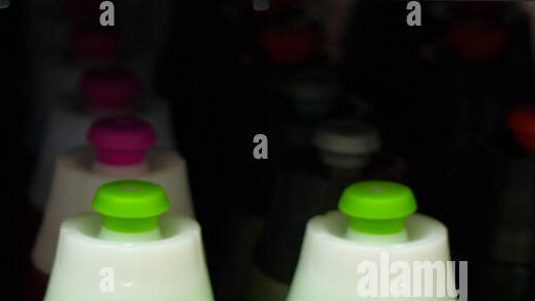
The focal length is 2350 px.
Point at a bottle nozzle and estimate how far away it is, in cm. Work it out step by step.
Position in the image: (131, 205)
Endpoints: (93, 205), (169, 207)
Span in pixels = √((169 − 93)² + (207 − 205)²) = 76 px
Real span ≈ 2.4 cm
Distance = focal length × real span / span in pixels = 2350 × 2.4 / 76 = 74.2 cm
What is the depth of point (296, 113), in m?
0.860
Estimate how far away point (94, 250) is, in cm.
72.6
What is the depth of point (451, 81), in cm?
89.7
